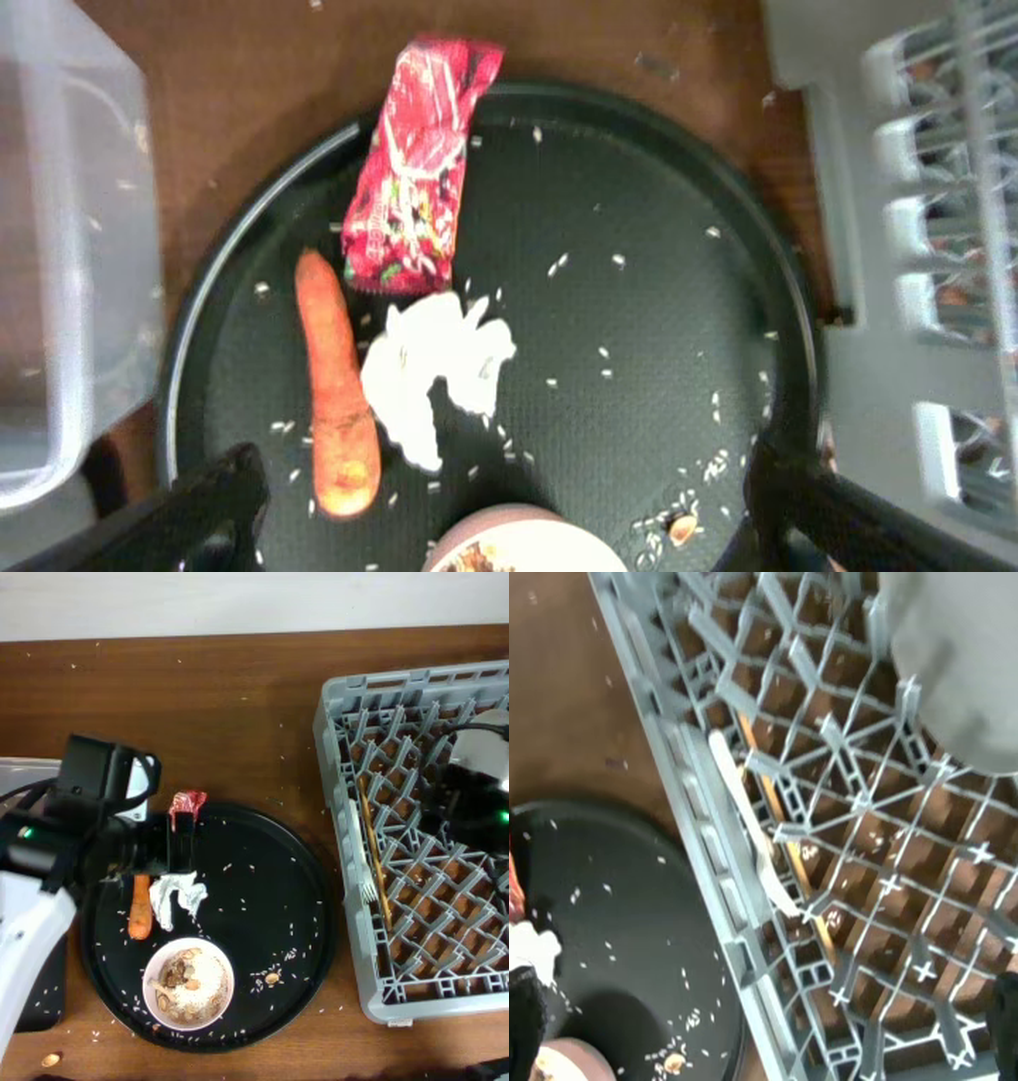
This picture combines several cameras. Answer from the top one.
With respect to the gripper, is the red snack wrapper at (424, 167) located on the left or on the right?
left
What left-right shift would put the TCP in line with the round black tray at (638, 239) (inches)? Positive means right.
3.0
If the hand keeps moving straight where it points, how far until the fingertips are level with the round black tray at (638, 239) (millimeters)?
214
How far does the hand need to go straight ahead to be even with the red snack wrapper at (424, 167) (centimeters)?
18.9
